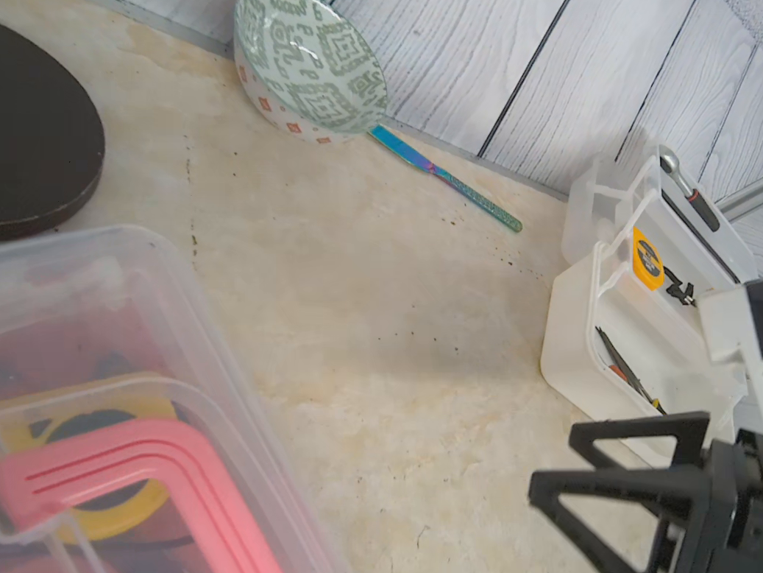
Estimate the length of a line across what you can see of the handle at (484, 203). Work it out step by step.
Actual span ≈ 12.0 cm
Opposite edges: (434, 168), (521, 229)
Apparent span = √((521 - 434)² + (229 - 168)²) = 106 px
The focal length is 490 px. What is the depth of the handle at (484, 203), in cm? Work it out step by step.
Distance = focal length · actual span / apparent span = 490 · 12.0 / 106 = 55.5 cm
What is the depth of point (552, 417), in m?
0.489
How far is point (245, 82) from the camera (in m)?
0.344
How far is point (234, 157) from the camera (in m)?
0.355
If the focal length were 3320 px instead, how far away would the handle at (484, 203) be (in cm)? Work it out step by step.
Distance = focal length · actual span / apparent span = 3320 · 12.0 / 106 = 375.8 cm
